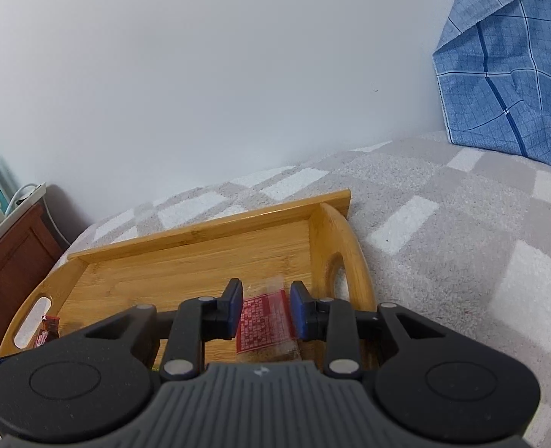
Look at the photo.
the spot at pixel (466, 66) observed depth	0.334 m.
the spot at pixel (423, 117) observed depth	0.421 m.
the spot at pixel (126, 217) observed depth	0.474 m.
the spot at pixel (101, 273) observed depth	0.298 m.
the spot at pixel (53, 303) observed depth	0.260 m.
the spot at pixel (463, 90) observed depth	0.346 m.
